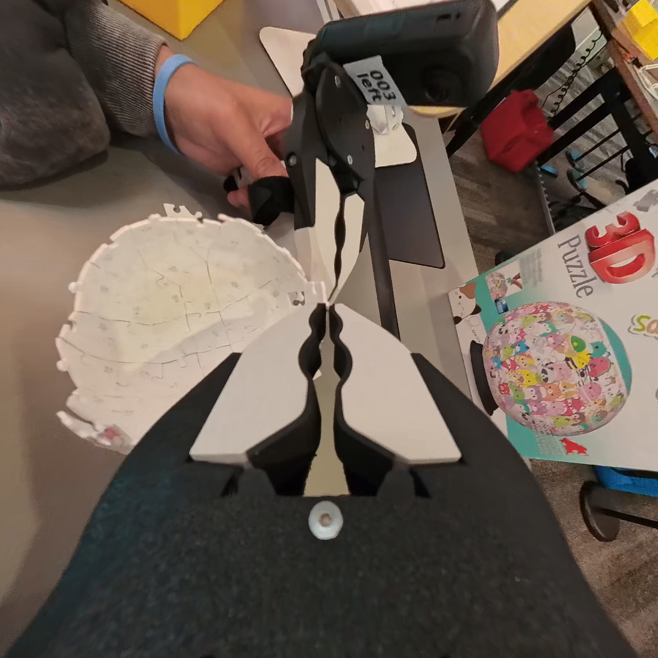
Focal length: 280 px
Depth of pixel x=21, y=329 from the viewer?

177 mm

Depth of pixel x=555, y=383 from the viewer?

242 mm

Can you tell if pixel x=405, y=239 is more than 500 mm away from the camera?

no

If I'm looking through this camera, how far away is pixel x=16, y=86?

163 mm

